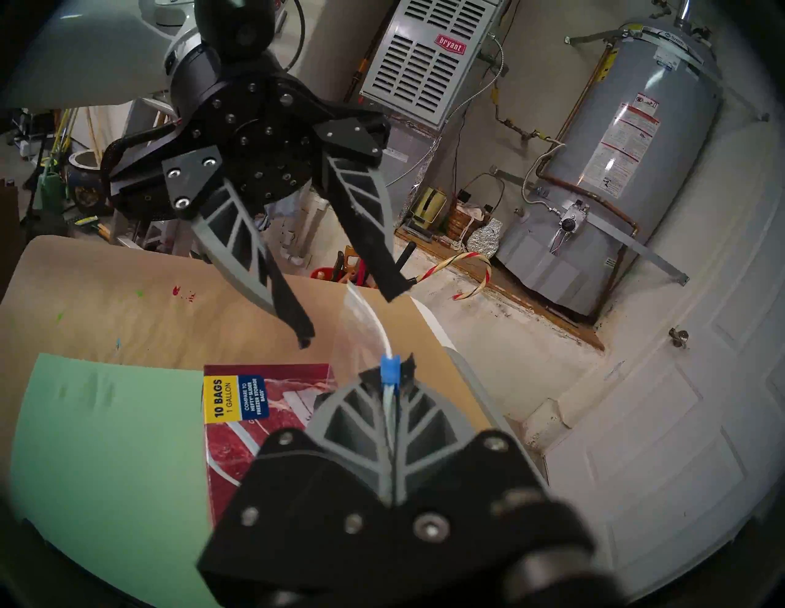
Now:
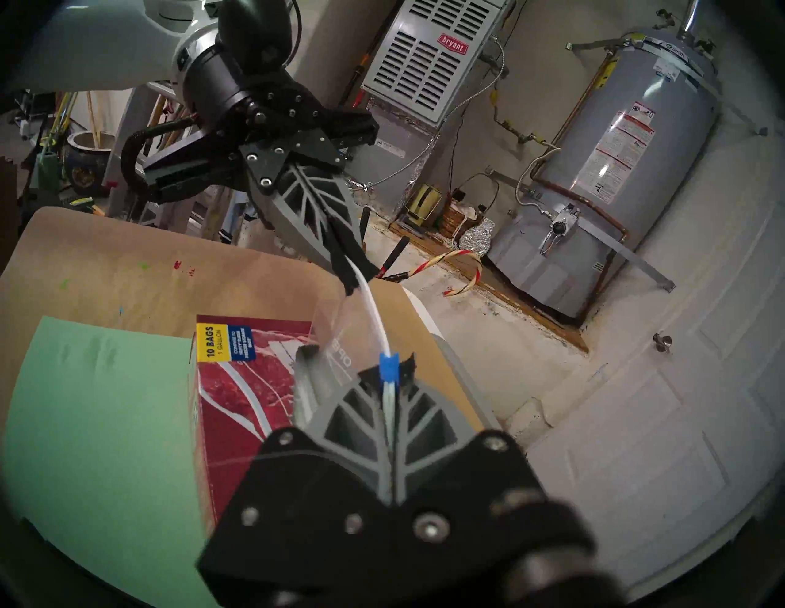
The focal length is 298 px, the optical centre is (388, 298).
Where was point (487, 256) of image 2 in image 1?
[496, 257]
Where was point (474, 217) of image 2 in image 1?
[480, 218]
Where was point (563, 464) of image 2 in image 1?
[582, 465]
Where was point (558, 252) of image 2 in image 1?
[568, 250]
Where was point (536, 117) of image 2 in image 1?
[538, 114]
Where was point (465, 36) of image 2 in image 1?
[462, 36]
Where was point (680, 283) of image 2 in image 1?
[693, 276]
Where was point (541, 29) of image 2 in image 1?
[538, 24]
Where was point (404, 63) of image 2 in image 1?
[402, 66]
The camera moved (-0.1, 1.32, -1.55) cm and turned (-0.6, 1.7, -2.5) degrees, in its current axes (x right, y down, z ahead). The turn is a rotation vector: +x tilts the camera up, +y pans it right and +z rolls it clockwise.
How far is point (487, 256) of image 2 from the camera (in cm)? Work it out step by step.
Match in image 1: (496, 257)
Lens distortion: small
With the camera's turn undone = (496, 257) rotated by (0.6, -1.7, 2.5) degrees = (488, 259)
Parallax in y = 259 - 256 = 3 px, too small to triangulate
Depth by eye ≈ 158.0 cm
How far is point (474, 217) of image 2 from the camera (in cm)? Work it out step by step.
Match in image 1: (480, 218)
Lens distortion: small
With the camera's turn undone = (480, 218) rotated by (0.6, -1.7, 2.5) degrees = (474, 219)
Parallax in y = 219 - 217 = 2 px, too small to triangulate
Depth by eye ≈ 151.2 cm
